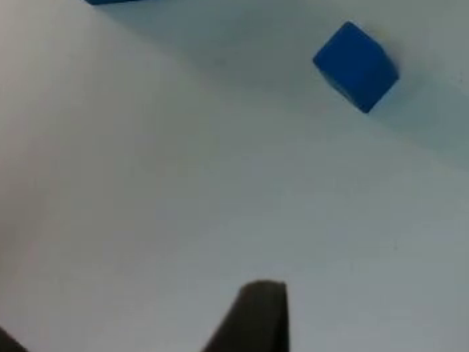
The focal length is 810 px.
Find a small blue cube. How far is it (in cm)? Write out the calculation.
Location: (356, 68)
Opposite edges: (328, 40), (385, 93)
Size in the image = √((385 − 328)² + (93 − 40)²) = 78 px
Actual size ≈ 4.1 cm
Depth = focal length × actual size ÷ size in the image = 810 × 4.1 ÷ 78 = 42.6 cm
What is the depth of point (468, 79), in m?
0.415
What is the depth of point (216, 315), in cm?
40.7
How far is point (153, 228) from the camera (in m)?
0.438
